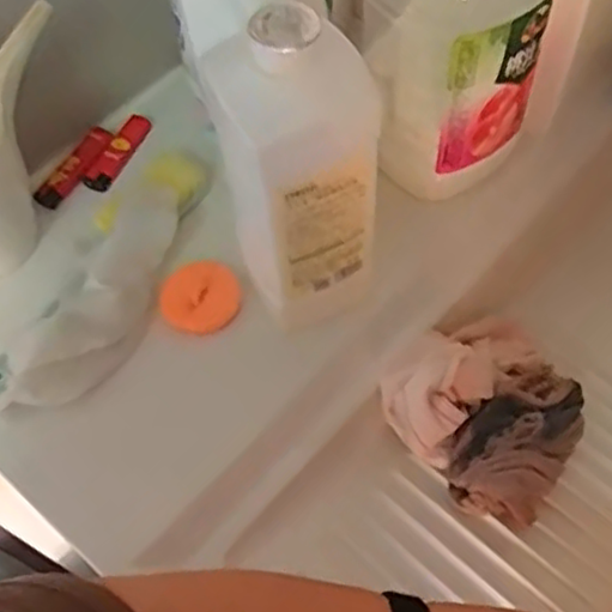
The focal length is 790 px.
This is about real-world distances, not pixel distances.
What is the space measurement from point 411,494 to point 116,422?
20.4cm

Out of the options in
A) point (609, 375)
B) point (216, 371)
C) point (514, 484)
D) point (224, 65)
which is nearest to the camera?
point (224, 65)

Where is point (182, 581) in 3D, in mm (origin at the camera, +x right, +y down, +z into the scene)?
(-54, 121, 353)

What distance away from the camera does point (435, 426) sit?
52.5cm

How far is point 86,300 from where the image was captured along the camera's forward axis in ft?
1.79

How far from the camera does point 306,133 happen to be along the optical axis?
0.41 meters

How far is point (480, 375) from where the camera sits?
0.55 meters

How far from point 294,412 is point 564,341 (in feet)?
0.84

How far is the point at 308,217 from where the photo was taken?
45.5 cm

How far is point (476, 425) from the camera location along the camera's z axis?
21.41 inches

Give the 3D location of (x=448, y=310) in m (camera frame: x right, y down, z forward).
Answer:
(0.107, 0.004, 0.586)

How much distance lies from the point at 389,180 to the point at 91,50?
229 mm

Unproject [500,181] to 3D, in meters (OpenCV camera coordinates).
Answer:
(0.151, -0.097, 0.606)

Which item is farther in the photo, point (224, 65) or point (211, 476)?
point (211, 476)

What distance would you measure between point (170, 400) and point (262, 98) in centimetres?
23.6

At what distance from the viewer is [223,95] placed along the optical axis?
41.0cm

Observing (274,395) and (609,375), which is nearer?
(274,395)

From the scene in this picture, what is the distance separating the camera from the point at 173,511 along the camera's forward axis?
0.51 meters

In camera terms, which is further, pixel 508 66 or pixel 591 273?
pixel 591 273

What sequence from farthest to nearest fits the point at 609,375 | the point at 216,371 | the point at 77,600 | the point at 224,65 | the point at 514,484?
the point at 609,375
the point at 216,371
the point at 514,484
the point at 224,65
the point at 77,600

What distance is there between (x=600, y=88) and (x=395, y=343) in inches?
11.55

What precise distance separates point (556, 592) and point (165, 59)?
508 mm

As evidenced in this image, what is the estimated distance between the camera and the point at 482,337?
617mm
